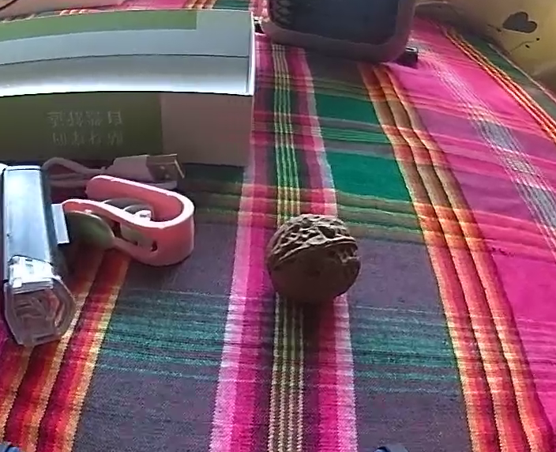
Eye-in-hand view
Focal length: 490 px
camera-to-pixel (58, 401) distance (inches): 4.6
camera depth of pixel (114, 417) (inches): 4.6
closer: pixel (262, 237) or pixel (246, 323): pixel (246, 323)
